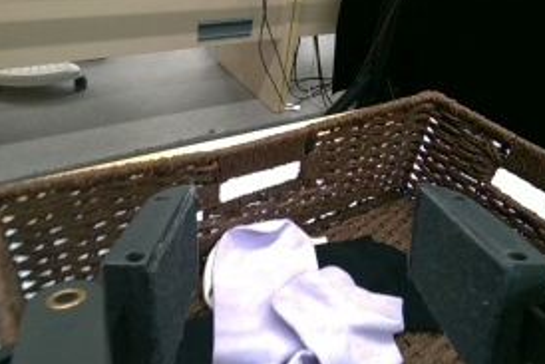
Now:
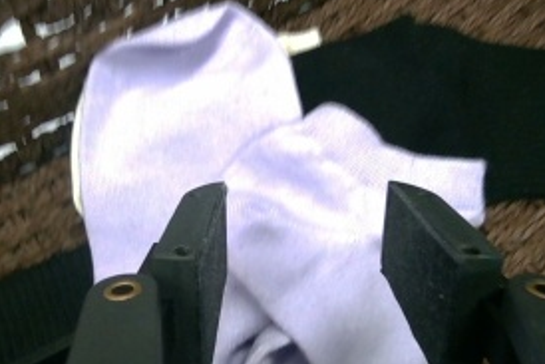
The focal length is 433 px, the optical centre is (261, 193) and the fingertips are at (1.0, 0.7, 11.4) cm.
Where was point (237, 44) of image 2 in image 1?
[289, 237]
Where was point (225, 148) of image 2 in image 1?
[281, 279]
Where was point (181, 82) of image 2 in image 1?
[262, 249]
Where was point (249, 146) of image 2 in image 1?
[293, 279]
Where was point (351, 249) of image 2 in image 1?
[340, 326]
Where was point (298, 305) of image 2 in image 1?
[317, 342]
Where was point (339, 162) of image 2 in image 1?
[335, 288]
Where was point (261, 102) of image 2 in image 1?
[300, 262]
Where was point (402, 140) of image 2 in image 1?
[366, 285]
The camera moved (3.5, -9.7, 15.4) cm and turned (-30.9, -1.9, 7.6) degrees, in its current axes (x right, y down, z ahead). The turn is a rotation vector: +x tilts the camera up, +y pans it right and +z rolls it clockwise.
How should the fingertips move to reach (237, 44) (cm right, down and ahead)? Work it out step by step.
In image 1: (289, 237)
Lens distortion: small
Corrected for the turn = (289, 237) rotated by (30.9, 1.9, -7.6) degrees = (297, -15)
Disparity in x = 297 - 237 = 60 px
Pixels from centre = 297 - 261 = 36 px
Depth = (focal length * move right - pixels from centre * move ahead) / disparity = (433 * 3.5 - 36 * 15.4) / 60 = (1515.5 - 554.4) / 60 = 961.1 / 60 = 16.0 cm
Right of the camera = (x - centre x) * depth / focal length = (237 - 261) * 16.0 / 433 = -0.9 cm
Down from the camera = (y - centre y) * depth / focal length = (44 - 193) * 16.0 / 433 = -5.5 cm
From the fingertips = (right, down, depth) - fingertips = (-0.9, -5.5, 16.0) - (1.0, 0.7, 11.4) = (-1.9, -6.2, 4.6) cm
Between the fingers? no
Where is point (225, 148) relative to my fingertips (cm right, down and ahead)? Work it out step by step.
In image 1: (281, 279)
Lens distortion: small
Corrected for the turn = (281, 279) rotated by (30.9, 1.9, -7.6) degrees = (292, 34)
Disparity in y = 34 - 148 = -114 px
Pixels from centre = 34 - 193 = -159 px
Depth = (focal length * move down - pixels from centre * move ahead) / disparity = (433 * (-9.7) - (-159) * 15.4) / (-114) = (-4200.1 - (-2448.6)) / (-114) = -1751.5 / (-114) = 15.4 cm
Right of the camera = (x - centre x) * depth / focal length = (225 - 261) * 15.4 / 433 = -1.3 cm
Down from the camera = (y - centre y) * depth / focal length = (148 - 193) * 15.4 / 433 = -1.6 cm
From the fingertips = (right, down, depth) - fingertips = (-1.3, -1.6, 15.4) - (1.0, 0.7, 11.4) = (-2.3, -2.3, 4.0) cm
Between the fingers? no
